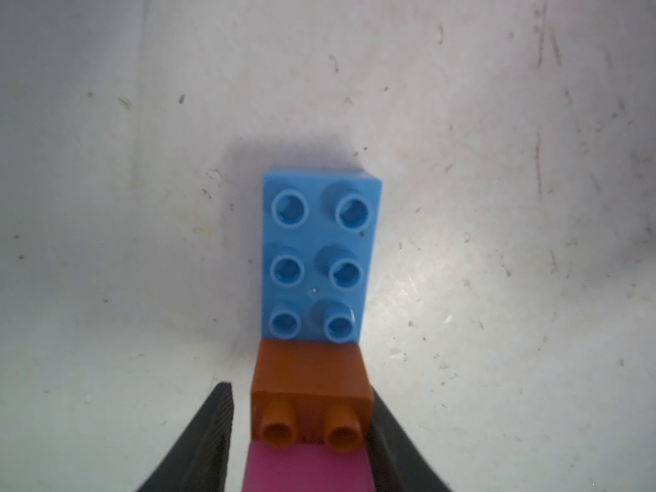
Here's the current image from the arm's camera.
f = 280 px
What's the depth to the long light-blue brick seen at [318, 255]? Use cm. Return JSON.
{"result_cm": 7.9}
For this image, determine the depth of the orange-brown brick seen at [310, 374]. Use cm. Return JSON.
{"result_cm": 7.6}
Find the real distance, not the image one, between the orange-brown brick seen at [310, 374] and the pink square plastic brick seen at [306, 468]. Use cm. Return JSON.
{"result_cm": 2.0}
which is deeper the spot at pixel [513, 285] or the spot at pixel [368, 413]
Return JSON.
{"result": "spot at pixel [513, 285]"}
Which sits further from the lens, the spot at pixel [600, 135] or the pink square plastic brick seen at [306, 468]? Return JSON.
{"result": "spot at pixel [600, 135]"}
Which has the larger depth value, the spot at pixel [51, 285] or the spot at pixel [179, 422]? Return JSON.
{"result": "spot at pixel [179, 422]"}
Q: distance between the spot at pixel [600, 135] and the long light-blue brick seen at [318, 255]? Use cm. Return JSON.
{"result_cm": 9.3}
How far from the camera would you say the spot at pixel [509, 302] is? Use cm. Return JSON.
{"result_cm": 11.2}
